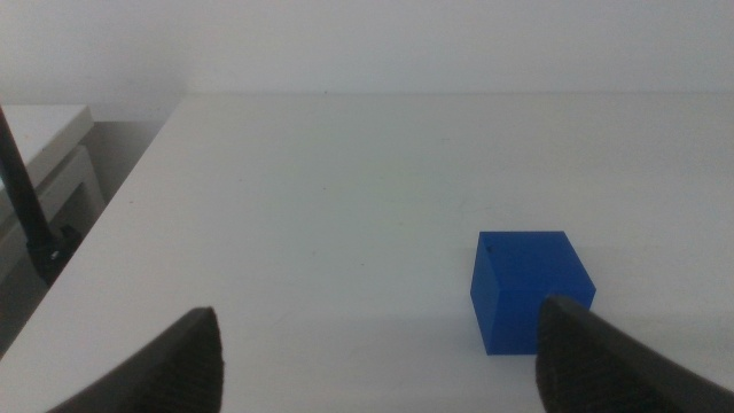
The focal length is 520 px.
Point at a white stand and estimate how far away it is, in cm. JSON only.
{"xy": [47, 145], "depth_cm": 50.2}
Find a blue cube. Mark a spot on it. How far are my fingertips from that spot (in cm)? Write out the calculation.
Where the fingertips would meet: at (383, 342), depth ~ 11.9 cm
Blue cube: at (530, 290), depth ~ 26.7 cm
Forward = object depth - fingertip depth = 26.7 - 11.9 = 14.8 cm
Right of the fingertips ~ 8.0 cm
Down from the fingertips ~ 1.2 cm
Distance = sqrt(forward**2 + right**2 + down**2) = sqrt(14.8**2 + 8.0**2 + 1.2**2) = 16.9 cm
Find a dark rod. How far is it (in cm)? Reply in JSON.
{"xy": [24, 188], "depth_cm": 42.4}
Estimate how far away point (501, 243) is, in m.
0.298
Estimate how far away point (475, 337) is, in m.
0.304
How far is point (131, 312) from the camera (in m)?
0.324
